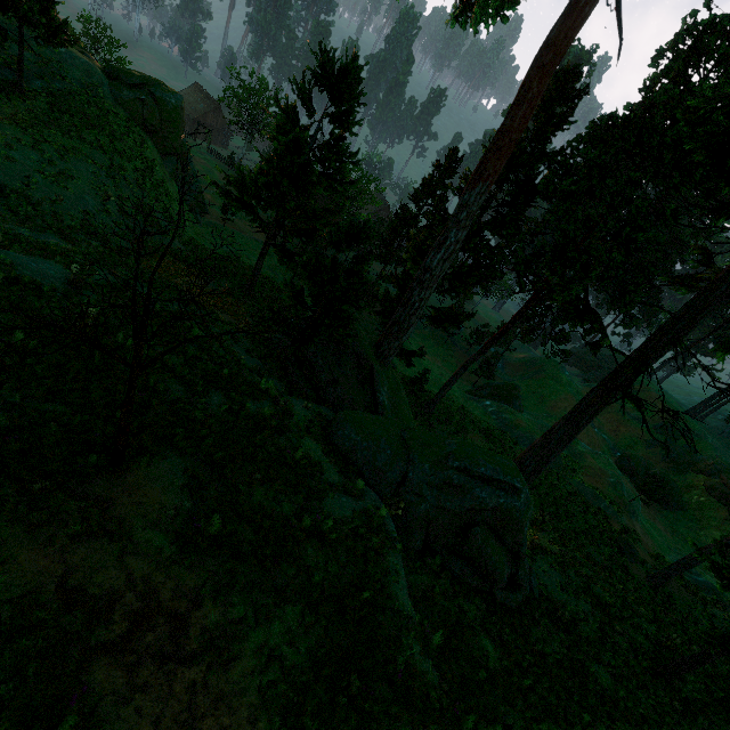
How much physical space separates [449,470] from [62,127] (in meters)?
30.7

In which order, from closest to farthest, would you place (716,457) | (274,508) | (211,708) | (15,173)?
(211,708)
(274,508)
(15,173)
(716,457)

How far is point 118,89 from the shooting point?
2820 cm

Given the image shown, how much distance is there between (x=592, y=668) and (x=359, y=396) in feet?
45.0

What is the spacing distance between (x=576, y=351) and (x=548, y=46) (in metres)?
70.2

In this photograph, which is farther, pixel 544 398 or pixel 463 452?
pixel 544 398

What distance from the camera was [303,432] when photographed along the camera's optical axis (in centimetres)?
1170

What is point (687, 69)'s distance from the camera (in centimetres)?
1811

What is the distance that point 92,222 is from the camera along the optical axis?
68.4 ft

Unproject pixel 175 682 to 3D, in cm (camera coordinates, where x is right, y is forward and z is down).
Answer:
(-251, 482, 420)

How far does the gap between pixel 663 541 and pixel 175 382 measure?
43675mm

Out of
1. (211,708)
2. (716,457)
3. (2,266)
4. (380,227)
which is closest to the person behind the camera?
(211,708)

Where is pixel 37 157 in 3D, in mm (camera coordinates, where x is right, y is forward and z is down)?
(-17856, 19875, -11273)

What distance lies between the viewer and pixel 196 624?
17.6 ft

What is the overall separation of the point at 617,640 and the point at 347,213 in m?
56.7

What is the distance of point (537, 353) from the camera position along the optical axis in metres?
77.4

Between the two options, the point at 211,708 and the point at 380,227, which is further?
the point at 380,227

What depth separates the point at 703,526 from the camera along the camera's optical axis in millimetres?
41281

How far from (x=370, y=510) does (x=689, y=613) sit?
85.7 feet

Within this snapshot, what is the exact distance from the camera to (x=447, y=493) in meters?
13.0

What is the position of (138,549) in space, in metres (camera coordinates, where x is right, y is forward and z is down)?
(-3.49, 5.63, 2.84)

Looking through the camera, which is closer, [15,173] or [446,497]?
[446,497]

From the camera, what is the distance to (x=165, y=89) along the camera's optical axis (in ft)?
102
